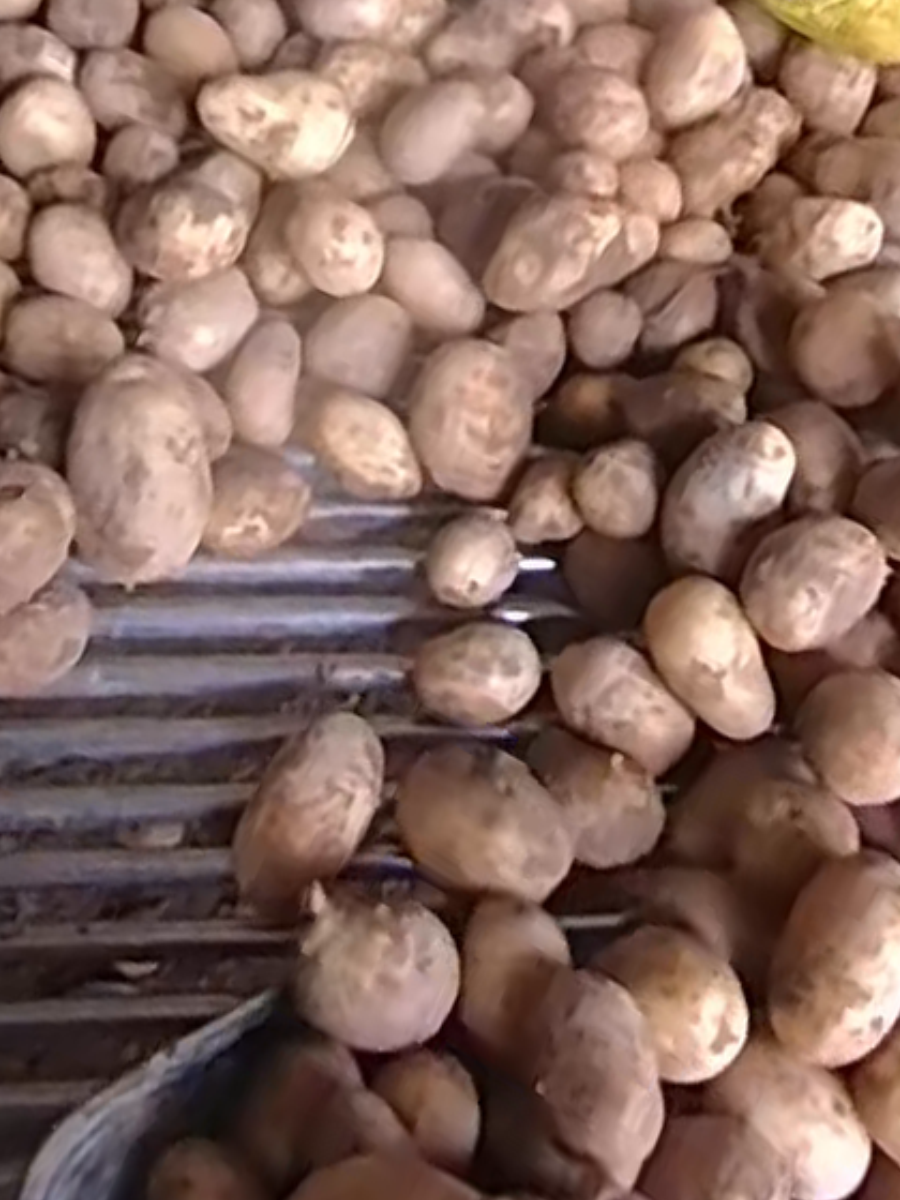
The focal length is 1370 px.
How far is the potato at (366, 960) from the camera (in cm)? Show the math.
Opposite edges: (292, 973), (460, 972)
True span ≈ 6.8 cm
Apparent span = √((460 - 292)² + (973 - 972)²) = 168 px
Distance from the camera = focal length · true span / apparent span = 1370 · 6.8 / 168 = 55.5 cm
